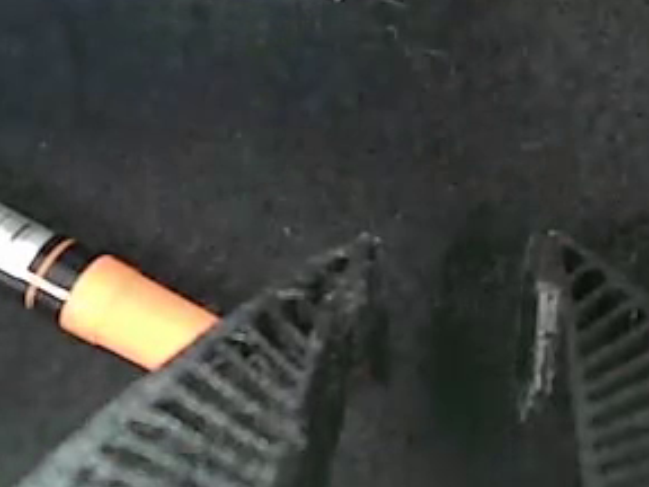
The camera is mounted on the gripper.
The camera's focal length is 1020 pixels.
**Question:** Could you check if the spot at pixel [634, 73] is closer to the camera than 7.6 cm? Return JSON.
**Answer:** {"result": false}

**Question:** What's the depth to the spot at pixel [185, 129] (centimetres)? Return JSON.
**Answer:** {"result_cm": 14.8}

**Question:** Which of the spot at pixel [192, 260] or the spot at pixel [555, 244] is the shorter distance from the camera? Return JSON.
**Answer:** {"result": "spot at pixel [555, 244]"}

**Question:** Range to the spot at pixel [532, 134] (centimetres)? Return JSON.
**Answer:** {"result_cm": 14.0}

**Question:** i need the depth for the spot at pixel [411, 68]
Answer in centimetres. Return JSON.
**Answer:** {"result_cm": 14.2}

**Question:** What's the distance to the spot at pixel [582, 138] from the camera position (centimetres)? Return JSON.
**Answer:** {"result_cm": 13.9}

**Question:** Can you measure the spot at pixel [411, 68] to the spot at pixel [555, 244] (centimetres)? Return JSON.
**Answer:** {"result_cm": 3.5}

